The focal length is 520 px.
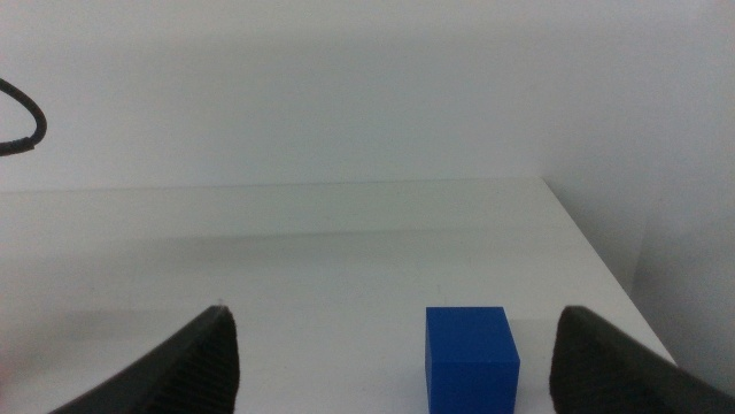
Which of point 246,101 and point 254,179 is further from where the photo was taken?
point 254,179

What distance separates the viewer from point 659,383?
0.271 ft

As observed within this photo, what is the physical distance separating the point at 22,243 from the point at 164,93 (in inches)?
8.58

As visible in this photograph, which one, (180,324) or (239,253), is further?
(239,253)

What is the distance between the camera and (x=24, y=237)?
1.814ft

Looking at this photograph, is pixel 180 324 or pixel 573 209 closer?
pixel 180 324

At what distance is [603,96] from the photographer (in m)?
0.60

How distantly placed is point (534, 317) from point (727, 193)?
0.28m

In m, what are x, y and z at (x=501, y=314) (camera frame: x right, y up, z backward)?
(0.089, -0.066, -0.327)

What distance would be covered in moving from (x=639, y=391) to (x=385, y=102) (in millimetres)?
541

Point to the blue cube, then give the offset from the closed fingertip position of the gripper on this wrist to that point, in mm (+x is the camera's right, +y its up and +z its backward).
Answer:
[471,358], offset (56, -52, -176)

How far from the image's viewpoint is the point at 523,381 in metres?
0.35

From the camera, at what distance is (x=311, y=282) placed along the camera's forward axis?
0.46 metres

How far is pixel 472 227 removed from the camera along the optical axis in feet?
1.77

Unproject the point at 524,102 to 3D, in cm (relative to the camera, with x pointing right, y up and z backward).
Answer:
(19.0, 12.3, -60.3)

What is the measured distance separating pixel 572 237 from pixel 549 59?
0.673ft

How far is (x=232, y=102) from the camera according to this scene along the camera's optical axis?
1.984 ft

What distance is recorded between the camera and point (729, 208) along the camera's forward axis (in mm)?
520
